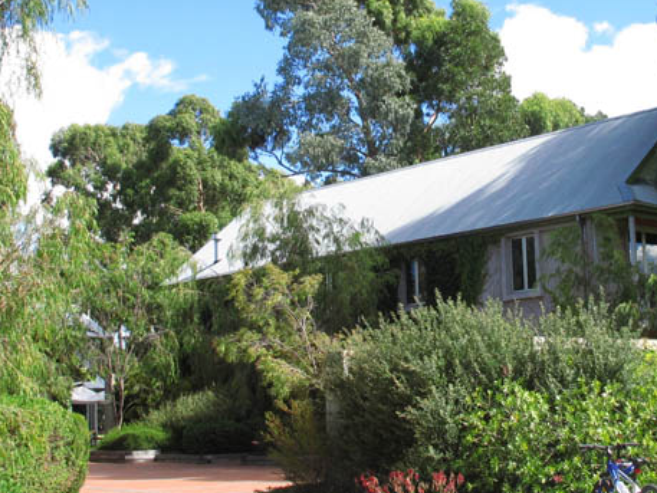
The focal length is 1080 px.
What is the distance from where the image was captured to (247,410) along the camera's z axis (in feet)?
92.7

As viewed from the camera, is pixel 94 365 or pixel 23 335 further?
pixel 94 365

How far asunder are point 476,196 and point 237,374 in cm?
798

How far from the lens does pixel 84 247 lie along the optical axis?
34.0 ft

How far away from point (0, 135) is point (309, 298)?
38.2 ft

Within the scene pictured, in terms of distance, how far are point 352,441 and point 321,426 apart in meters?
1.60

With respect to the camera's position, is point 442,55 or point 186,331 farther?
point 442,55

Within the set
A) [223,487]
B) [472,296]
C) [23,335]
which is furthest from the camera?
[472,296]

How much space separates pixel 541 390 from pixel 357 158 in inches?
1447

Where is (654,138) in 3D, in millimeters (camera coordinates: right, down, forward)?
(7950, -2619, 25856)

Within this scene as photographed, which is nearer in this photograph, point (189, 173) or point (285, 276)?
point (285, 276)

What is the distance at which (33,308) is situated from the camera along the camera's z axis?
397 inches

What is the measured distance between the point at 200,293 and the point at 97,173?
20222 mm

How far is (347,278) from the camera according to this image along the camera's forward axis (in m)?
24.8

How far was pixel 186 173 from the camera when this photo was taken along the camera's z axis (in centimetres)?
4463

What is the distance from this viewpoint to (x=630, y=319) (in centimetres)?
1704

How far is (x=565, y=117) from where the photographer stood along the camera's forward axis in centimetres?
5144

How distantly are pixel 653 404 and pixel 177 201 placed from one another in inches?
1335

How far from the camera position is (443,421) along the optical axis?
11928mm

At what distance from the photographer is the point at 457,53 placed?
165 ft

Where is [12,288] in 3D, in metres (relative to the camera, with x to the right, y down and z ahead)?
(-2.85, 0.37, 9.98)

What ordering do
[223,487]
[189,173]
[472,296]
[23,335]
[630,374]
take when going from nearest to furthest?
[23,335]
[630,374]
[223,487]
[472,296]
[189,173]

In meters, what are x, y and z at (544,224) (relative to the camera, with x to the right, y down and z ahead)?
(5.14, -0.51, 25.52)
